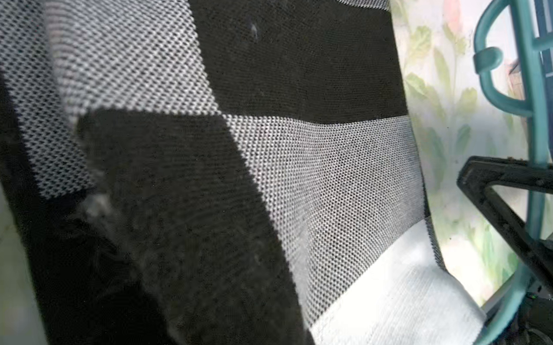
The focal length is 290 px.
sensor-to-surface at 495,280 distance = 34.1 cm
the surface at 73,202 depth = 11.4 cm
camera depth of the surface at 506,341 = 32.0 cm
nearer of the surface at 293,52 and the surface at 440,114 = The surface at 293,52
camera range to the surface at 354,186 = 16.2 cm
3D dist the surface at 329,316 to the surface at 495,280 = 31.5 cm
